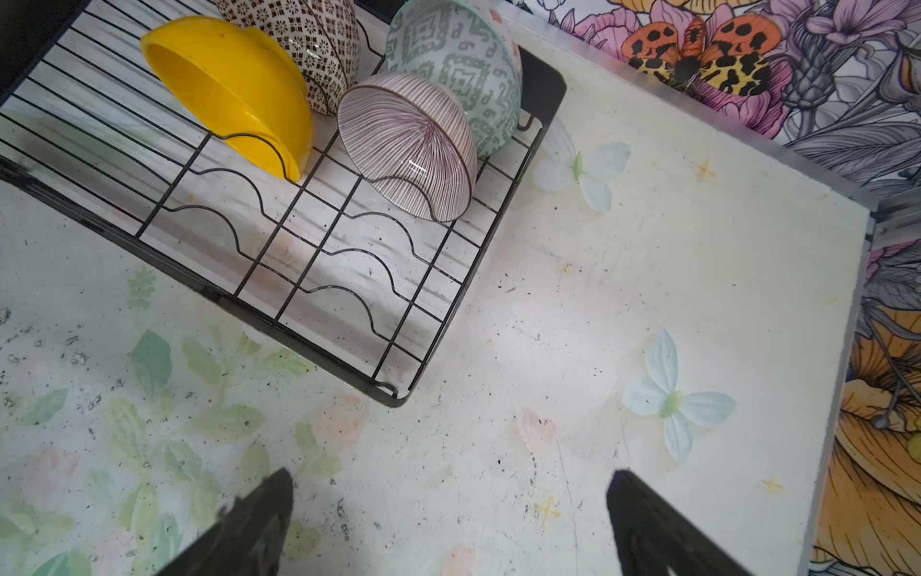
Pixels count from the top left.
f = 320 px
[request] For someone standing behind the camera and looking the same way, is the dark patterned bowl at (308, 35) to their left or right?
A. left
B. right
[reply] A
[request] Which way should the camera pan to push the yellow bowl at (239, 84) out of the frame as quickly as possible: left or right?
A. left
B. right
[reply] B
